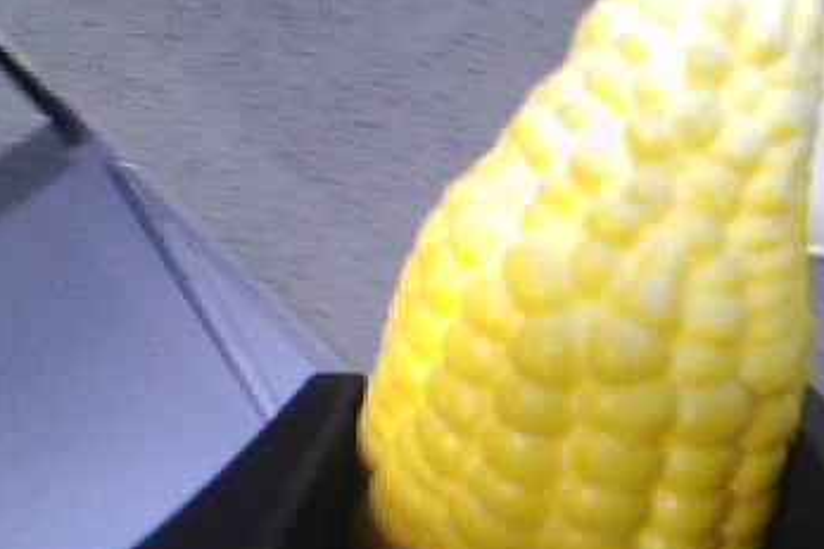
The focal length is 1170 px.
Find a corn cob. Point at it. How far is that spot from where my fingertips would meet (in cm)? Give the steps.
Where the fingertips would meet: pixel (563, 461), depth ≈ 12.0 cm
Corn cob: pixel (580, 417), depth ≈ 9.3 cm
Ahead = object depth − fingertip depth = 9.3 − 12.0 = -2.7 cm
Right of the fingertips ≈ 0.1 cm
Down from the fingertips ≈ -1.0 cm
Total distance = √(ahead² + right² + down²) = √((-2.7)² + 0.1² + (-1.0)²) = 2.9 cm
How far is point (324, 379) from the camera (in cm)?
11.3
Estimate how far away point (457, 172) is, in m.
0.494
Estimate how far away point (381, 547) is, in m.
0.103
